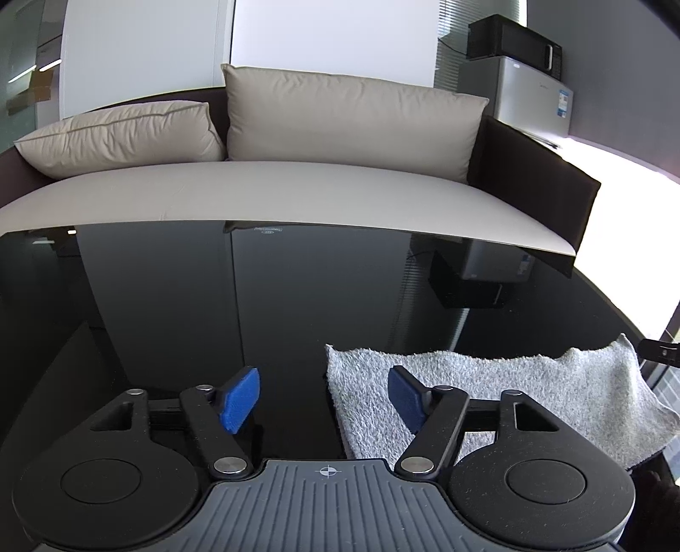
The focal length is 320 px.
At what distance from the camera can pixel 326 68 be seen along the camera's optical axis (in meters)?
1.11

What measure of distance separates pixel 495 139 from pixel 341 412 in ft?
4.15

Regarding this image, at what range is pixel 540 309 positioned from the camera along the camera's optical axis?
292 millimetres

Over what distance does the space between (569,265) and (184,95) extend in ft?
4.54

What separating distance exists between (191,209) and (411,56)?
121.3cm

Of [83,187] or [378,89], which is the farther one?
[378,89]

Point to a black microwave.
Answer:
(510, 40)

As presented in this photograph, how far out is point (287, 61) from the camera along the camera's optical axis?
3.585ft

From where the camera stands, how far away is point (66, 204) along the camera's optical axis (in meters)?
0.59

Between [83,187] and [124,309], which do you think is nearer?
[124,309]

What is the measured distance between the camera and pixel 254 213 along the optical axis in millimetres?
524

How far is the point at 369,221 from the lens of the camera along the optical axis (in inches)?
21.05

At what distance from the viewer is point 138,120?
0.83 meters

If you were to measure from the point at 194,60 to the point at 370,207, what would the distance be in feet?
3.89

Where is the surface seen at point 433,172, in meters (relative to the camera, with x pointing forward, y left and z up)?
(1.058, -0.395, 0.454)

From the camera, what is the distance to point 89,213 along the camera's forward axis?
516mm

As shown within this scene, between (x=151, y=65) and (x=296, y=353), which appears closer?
(x=296, y=353)

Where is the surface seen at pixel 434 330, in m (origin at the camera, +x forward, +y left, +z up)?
(0.254, -0.090, -0.029)
